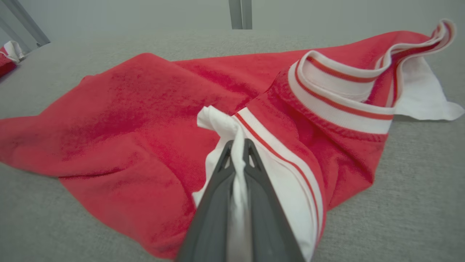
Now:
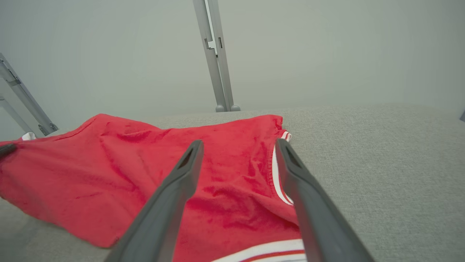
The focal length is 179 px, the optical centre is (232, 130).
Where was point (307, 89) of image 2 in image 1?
[350, 16]
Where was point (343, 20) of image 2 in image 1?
out of view
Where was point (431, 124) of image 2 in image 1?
out of view
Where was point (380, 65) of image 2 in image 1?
out of view
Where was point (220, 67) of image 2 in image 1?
out of view
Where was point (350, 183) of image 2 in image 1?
[413, 125]
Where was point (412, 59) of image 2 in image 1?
out of view
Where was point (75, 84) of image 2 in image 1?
out of view
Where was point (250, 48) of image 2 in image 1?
out of view
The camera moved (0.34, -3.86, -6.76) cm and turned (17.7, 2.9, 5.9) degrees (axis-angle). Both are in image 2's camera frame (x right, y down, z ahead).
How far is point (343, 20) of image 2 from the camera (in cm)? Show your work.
In image 1: out of view, so can't triangulate
Depth: about 53.5 cm
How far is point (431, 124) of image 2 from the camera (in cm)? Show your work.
In image 1: out of view, so can't triangulate
Depth: about 30.1 cm
